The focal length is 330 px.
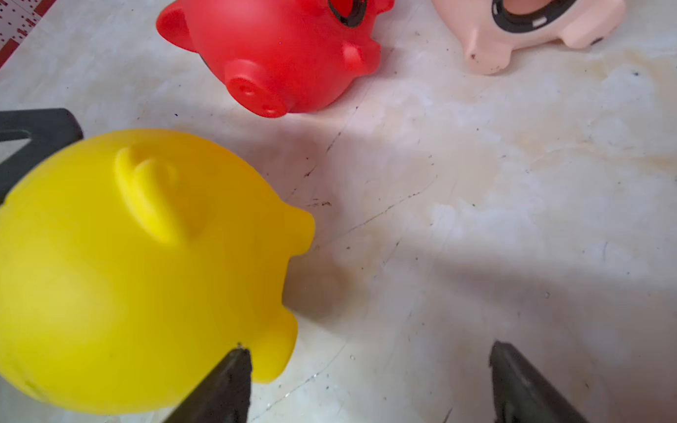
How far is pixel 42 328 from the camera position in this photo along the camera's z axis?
10.7 centimetres

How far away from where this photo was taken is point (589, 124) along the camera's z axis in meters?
0.163

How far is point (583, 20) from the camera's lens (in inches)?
5.97

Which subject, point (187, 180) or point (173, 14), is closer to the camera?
point (187, 180)

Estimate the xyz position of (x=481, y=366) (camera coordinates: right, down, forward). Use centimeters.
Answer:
(6.5, 6.5, 14.8)

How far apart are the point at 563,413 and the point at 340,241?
0.440 feet

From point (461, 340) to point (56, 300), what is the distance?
15.2cm

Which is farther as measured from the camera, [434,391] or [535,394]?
[434,391]

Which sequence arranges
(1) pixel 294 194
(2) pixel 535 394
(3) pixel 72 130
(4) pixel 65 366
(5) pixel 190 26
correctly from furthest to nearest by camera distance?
(1) pixel 294 194 → (5) pixel 190 26 → (3) pixel 72 130 → (4) pixel 65 366 → (2) pixel 535 394

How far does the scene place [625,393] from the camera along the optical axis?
12.7cm

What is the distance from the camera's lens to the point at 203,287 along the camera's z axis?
0.117 m

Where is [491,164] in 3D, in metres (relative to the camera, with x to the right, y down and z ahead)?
(0.086, -0.025, 0.176)

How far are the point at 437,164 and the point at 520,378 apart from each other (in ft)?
0.407

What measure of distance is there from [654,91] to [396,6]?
17.2 cm

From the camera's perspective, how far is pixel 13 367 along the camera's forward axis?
0.368ft

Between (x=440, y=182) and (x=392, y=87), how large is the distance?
75 millimetres

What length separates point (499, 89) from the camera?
18.8 centimetres

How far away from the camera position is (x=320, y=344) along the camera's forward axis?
17.9 centimetres

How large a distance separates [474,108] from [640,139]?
3.29 inches

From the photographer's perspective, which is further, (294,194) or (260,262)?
(294,194)

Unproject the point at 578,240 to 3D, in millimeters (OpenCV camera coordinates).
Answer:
(114, 13, 149)

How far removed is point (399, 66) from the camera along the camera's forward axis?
0.721 ft

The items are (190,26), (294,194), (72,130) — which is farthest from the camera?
(294,194)
